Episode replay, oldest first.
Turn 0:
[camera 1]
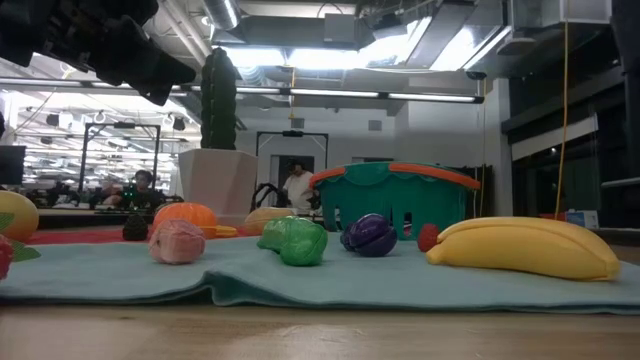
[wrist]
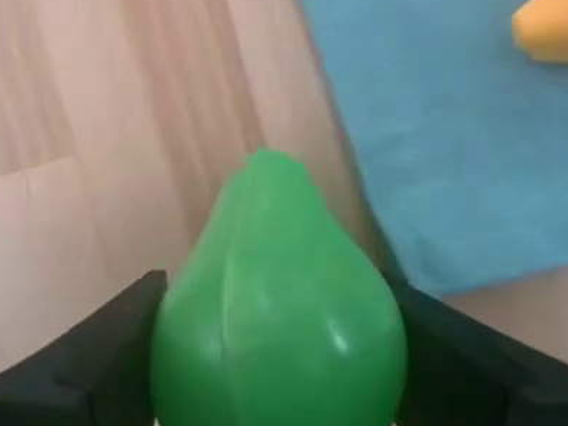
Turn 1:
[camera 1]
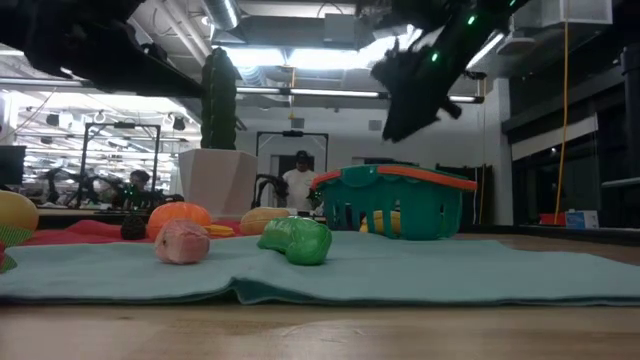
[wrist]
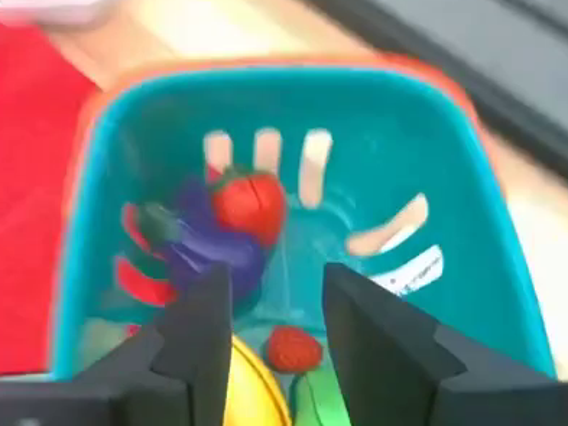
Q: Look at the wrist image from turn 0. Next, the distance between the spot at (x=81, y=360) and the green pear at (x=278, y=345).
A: A string stretched from the spot at (x=81, y=360) to the green pear at (x=278, y=345) would measure 0.028 m.
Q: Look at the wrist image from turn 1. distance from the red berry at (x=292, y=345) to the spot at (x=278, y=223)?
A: The real-world distance between the red berry at (x=292, y=345) and the spot at (x=278, y=223) is approximately 0.062 m.
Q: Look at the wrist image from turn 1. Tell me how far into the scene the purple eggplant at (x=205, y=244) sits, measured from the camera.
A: As far as I can tell, the purple eggplant at (x=205, y=244) is 0.229 m from the camera.
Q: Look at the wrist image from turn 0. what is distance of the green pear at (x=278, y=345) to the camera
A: The green pear at (x=278, y=345) sits 0.070 m from the camera.
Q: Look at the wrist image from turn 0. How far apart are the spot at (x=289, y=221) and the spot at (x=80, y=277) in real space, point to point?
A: The distance separating the spot at (x=289, y=221) and the spot at (x=80, y=277) is roughly 0.066 m.
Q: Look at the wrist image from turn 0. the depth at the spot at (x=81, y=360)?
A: The spot at (x=81, y=360) sits 0.060 m from the camera.
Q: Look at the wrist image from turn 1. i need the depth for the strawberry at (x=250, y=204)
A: The distance from the camera to the strawberry at (x=250, y=204) comes out to 0.234 m.
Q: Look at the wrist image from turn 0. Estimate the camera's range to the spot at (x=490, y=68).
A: Looking through the camera, the spot at (x=490, y=68) is about 0.103 m away.
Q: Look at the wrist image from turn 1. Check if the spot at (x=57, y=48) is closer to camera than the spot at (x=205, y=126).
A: No
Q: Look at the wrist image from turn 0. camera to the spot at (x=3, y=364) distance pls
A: Looking through the camera, the spot at (x=3, y=364) is about 0.121 m away.
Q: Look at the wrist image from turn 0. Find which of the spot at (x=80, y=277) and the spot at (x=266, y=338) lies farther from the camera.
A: Between the spot at (x=266, y=338) and the spot at (x=80, y=277), the one that lies farther from the camera is the spot at (x=80, y=277).
